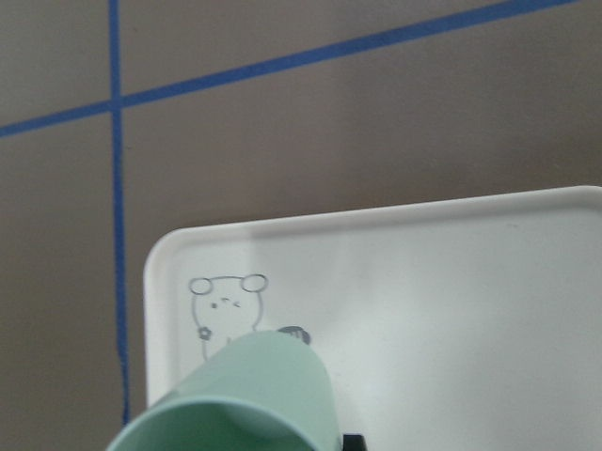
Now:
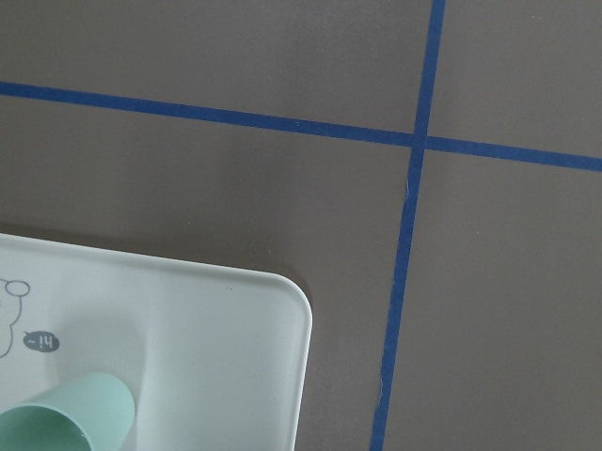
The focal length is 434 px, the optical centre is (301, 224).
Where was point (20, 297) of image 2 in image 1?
[258, 292]
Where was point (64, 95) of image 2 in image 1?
[262, 67]
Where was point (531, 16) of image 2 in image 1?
out of view
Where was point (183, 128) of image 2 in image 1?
[399, 55]
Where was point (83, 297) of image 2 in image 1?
[326, 278]
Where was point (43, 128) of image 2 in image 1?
[248, 107]
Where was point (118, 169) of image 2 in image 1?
[335, 125]
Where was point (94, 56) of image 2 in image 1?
[284, 17]
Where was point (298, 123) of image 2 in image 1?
out of view
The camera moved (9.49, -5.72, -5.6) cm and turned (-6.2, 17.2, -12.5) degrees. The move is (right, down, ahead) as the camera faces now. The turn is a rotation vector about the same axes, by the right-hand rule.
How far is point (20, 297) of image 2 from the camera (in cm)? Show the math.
Match in image 1: (258, 292)
Lens distortion: small
Without the rotation = (258, 292) rotated by (6.2, -17.2, 12.5) degrees = (110, 222)
Disparity in x = 110 - 20 = 90 px
Pixels from centre = 110 - 301 = -191 px
Depth = (focal length * move right - pixels from centre * move ahead) / disparity = (434 * 9.49 - (-191) * (-5.6)) / 90 = (4118.66 - 1069.6) / 90 = 3049.06 / 90 = 33.9 cm
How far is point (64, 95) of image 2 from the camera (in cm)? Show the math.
Match in image 1: (262, 67)
Lens distortion: small
Without the rotation = (262, 67) rotated by (6.2, -17.2, 12.5) degrees = (164, -21)
Disparity in y = -21 - 95 = -116 px
Pixels from centre = -21 - 224 = -245 px
Depth = (focal length * move down - pixels from centre * move ahead) / disparity = (434 * (-5.72) - (-245) * (-5.6)) / (-116) = (-2482.48 - 1372) / (-116) = -3854.48 / (-116) = 33.2 cm
